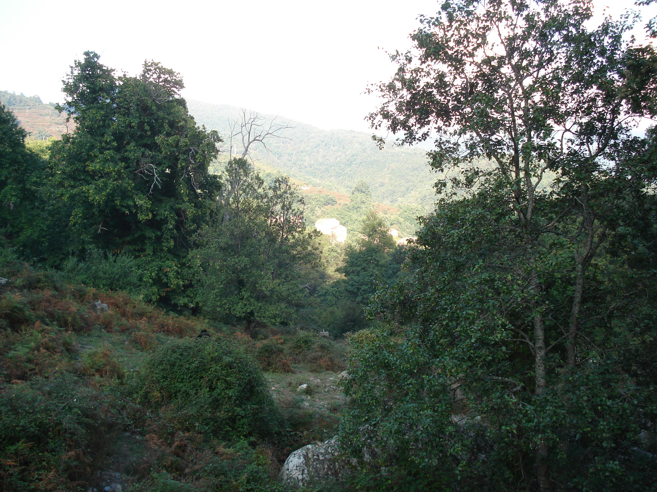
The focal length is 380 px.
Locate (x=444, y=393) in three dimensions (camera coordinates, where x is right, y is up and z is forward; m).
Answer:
(1.71, -2.18, 5.64)

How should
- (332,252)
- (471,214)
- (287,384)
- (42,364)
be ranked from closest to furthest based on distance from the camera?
(471,214) < (42,364) < (287,384) < (332,252)

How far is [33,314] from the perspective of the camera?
419 inches

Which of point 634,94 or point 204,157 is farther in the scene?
point 204,157

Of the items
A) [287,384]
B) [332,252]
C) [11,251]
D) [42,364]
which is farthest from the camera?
[332,252]

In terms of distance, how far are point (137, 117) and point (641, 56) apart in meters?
20.0

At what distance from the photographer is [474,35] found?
7.11 metres

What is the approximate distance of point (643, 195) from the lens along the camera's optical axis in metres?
6.02

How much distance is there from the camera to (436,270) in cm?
668

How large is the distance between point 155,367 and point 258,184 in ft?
41.2

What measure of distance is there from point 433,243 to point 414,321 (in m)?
2.03

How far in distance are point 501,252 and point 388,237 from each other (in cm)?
3807

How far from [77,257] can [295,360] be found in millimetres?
11867

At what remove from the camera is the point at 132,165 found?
18.9 m

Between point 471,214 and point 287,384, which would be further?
point 287,384

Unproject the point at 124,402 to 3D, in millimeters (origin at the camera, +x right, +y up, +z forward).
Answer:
(-3957, -3042, 7418)

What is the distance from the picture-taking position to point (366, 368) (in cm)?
610

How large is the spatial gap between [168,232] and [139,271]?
8.23 ft

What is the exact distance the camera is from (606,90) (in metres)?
6.24

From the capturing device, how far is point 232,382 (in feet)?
27.1

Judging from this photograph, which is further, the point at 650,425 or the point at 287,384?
the point at 287,384

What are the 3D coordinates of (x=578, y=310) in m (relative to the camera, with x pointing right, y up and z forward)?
(4.02, -1.04, 6.14)

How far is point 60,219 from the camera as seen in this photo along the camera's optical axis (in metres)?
20.4
